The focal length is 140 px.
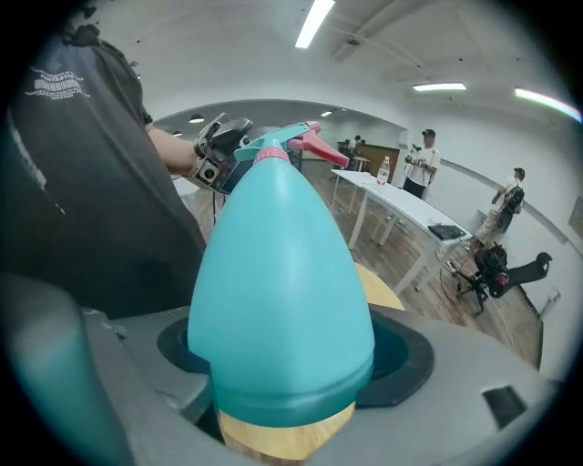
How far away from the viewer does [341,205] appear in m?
3.026

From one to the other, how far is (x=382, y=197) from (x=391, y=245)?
1236 millimetres

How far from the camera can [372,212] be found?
9.073 feet

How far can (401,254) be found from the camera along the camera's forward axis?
173.0 centimetres

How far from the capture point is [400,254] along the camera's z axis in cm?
172.9

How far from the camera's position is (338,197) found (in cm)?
338.4

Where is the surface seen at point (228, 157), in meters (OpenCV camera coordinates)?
(-0.121, -0.150, 0.237)

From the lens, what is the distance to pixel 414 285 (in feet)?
4.226

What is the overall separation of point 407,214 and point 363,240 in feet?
3.928

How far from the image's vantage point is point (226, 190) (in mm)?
273

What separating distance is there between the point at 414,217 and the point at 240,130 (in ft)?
3.875

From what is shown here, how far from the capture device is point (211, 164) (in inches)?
9.18

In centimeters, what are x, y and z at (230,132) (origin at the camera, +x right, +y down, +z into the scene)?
(-9.3, -15.8, 17.7)

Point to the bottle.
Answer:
[283,272]
